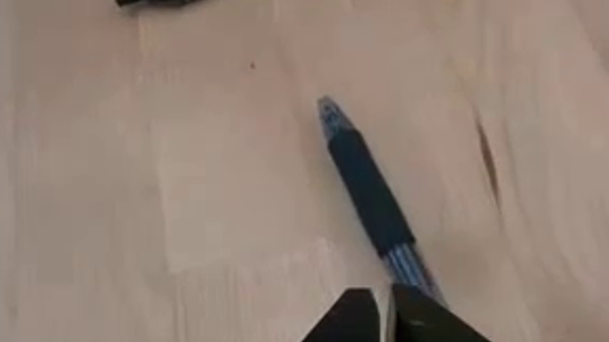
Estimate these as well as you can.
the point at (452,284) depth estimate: 7.1 inches
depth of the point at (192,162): 8.3 inches
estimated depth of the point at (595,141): 7.6 inches
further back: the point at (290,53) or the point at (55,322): the point at (290,53)
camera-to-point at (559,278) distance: 7.0 inches
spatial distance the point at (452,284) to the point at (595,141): 2.4 inches
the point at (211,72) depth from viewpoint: 8.9 inches
